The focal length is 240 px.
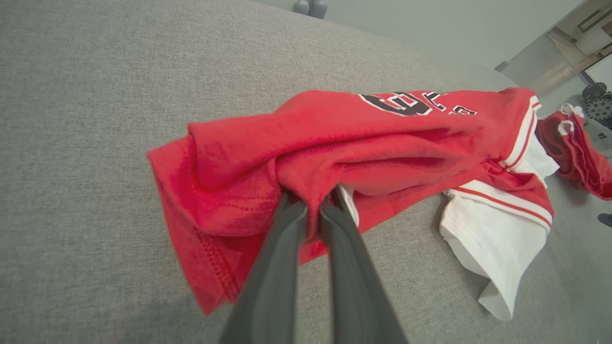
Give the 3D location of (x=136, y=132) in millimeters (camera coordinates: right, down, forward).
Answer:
(-102, -20, 140)

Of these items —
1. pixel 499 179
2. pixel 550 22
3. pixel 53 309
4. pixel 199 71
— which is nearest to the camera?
pixel 53 309

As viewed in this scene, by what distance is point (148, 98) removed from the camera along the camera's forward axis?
0.503 ft

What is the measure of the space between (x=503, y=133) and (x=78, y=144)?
1.051ft

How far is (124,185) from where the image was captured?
12.6 cm

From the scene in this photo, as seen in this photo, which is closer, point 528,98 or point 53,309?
point 53,309

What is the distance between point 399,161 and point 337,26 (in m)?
0.246

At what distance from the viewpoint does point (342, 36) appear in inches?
11.37

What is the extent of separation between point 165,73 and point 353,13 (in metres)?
0.583

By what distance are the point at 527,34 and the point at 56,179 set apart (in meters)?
1.225

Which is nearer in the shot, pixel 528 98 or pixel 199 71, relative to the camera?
pixel 199 71

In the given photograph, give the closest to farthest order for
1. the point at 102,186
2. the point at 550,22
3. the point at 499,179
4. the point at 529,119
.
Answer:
the point at 102,186
the point at 499,179
the point at 529,119
the point at 550,22

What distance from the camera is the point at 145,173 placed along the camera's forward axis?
132 mm

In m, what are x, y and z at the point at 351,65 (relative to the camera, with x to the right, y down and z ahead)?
(0.053, -0.109, 0.256)

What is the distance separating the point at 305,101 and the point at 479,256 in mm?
169

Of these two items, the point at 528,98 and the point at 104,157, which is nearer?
the point at 104,157

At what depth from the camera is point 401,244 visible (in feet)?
0.563

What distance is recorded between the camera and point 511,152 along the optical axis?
0.208m

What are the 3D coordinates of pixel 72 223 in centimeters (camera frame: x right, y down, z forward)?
(-11.4, 2.9, 11.0)

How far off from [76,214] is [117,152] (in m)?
0.038

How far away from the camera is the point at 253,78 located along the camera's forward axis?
19.3 cm

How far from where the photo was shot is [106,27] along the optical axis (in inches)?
6.66

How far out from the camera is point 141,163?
0.438ft
